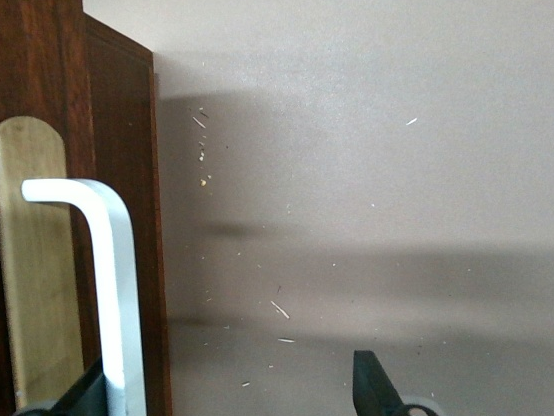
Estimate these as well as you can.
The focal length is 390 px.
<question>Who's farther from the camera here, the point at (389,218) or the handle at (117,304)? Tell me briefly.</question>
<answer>The point at (389,218) is further.</answer>
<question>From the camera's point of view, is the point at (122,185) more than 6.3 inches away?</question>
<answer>Yes.</answer>
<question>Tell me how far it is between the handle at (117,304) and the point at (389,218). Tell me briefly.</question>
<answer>They're about 6.9 inches apart.</answer>
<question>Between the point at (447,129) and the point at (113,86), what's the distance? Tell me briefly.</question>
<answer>Somewhere around 7.9 inches.</answer>
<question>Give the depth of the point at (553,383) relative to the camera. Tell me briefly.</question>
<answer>Approximately 9.1 inches.</answer>
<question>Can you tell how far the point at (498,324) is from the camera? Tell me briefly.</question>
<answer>It's 9.3 inches away.</answer>
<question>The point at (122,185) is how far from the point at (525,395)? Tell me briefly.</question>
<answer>It's about 10.9 inches.</answer>
